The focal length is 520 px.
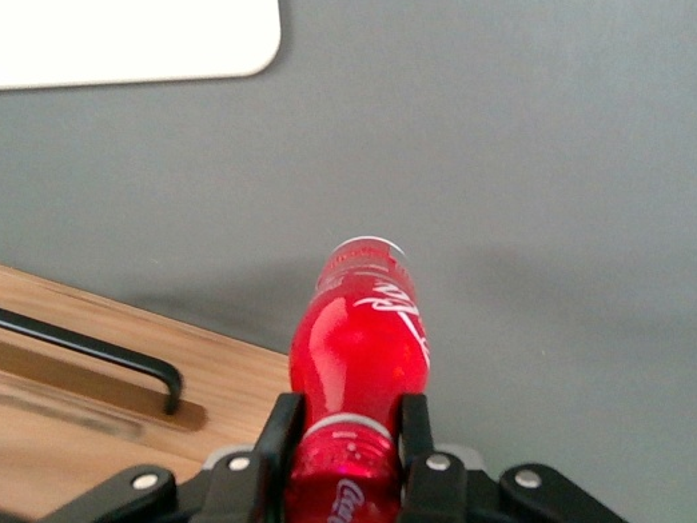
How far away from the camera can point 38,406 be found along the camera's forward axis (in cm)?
33.9

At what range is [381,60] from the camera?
1.348 ft

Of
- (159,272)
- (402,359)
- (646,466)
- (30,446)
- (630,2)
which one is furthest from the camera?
(646,466)

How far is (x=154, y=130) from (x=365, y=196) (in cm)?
18.8

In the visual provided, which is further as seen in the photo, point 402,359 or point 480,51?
point 480,51

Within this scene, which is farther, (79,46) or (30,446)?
(79,46)

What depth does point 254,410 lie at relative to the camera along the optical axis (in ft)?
1.296

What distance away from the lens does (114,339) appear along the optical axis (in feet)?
1.411

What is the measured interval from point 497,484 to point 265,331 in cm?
40.3

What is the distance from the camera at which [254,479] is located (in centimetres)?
11.0

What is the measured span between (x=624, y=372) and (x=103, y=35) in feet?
1.807

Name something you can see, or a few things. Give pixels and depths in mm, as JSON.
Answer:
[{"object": "coke bottle", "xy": [354, 372], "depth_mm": 165}]

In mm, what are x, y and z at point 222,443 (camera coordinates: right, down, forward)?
(-84, 122, 353)

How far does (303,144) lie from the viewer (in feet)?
1.431

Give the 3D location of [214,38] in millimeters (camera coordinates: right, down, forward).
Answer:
(-107, -180, 412)

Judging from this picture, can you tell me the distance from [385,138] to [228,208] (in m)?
0.150

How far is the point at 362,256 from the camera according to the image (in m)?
0.265

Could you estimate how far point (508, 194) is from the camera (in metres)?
0.437
